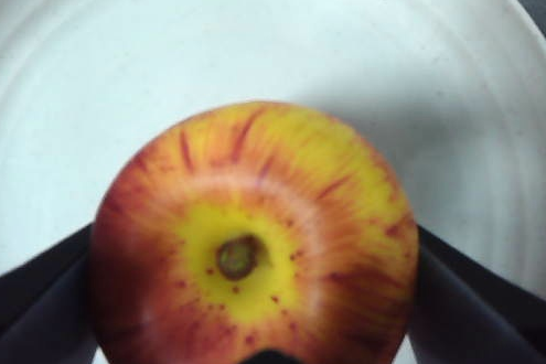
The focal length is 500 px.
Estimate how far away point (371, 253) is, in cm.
8.8
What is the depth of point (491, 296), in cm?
9.1
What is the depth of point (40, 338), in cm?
8.8
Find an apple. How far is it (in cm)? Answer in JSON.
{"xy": [256, 231], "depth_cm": 8.8}
